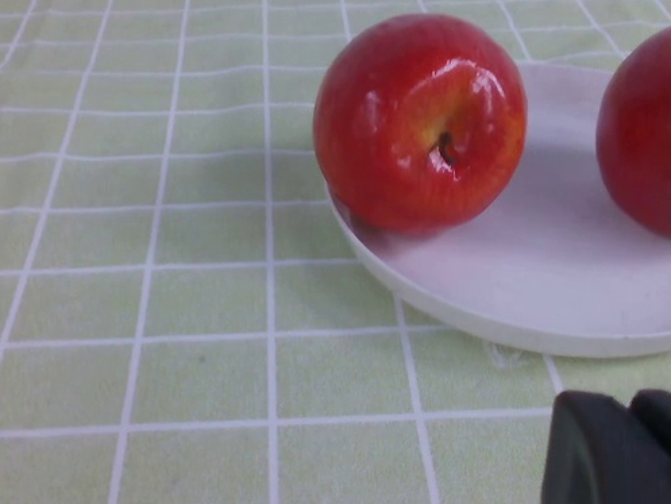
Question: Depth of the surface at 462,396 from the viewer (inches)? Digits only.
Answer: 10.8

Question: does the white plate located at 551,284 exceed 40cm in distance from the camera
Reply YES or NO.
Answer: NO

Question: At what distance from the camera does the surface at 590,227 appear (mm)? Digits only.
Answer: 339

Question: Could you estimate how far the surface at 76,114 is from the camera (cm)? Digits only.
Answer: 40.7

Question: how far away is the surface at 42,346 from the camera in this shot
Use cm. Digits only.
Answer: 28.7

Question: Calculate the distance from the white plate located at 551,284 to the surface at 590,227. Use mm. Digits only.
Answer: 40

